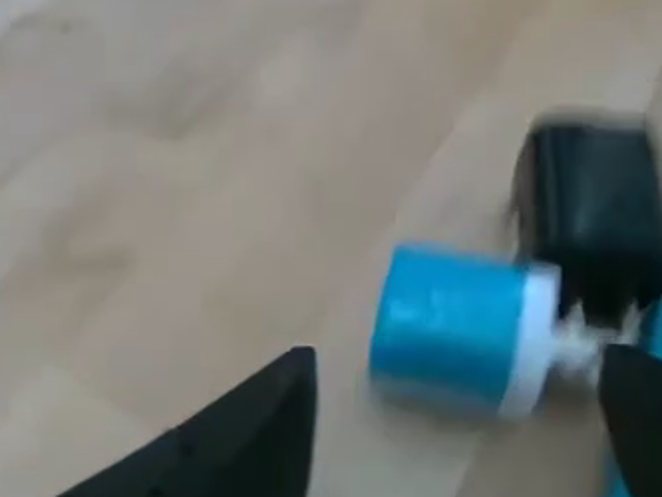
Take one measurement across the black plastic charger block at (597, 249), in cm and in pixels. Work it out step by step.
Real size ≈ 5.2 cm
Edges: (581, 113), (607, 324)
Size in pixels = √((607 - 581)² + (324 - 113)²) = 213 px
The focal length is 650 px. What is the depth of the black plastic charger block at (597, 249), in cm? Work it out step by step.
Depth = focal length · real size / size in pixels = 650 · 5.2 / 213 = 15.9 cm
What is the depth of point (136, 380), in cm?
14.8
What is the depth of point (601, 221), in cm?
14.0
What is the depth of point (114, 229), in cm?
16.9
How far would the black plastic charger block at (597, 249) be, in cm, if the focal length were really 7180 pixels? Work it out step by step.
Depth = focal length · real size / size in pixels = 7180 · 5.2 / 213 = 175.3 cm
